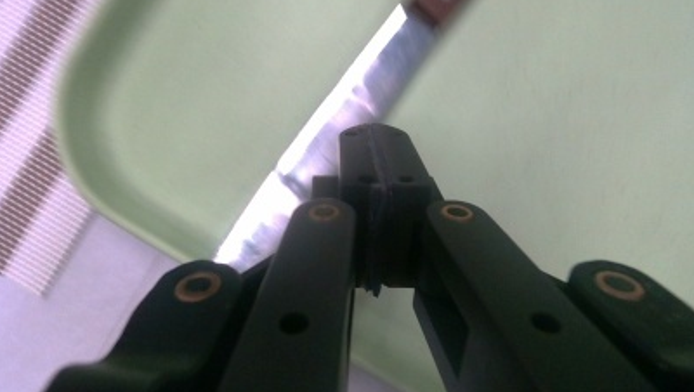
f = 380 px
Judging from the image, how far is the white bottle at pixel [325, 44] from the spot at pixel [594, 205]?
I don't see the white bottle anywhere in the frame.

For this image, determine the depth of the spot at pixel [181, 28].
approx. 11.3cm

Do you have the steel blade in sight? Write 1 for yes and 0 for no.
1

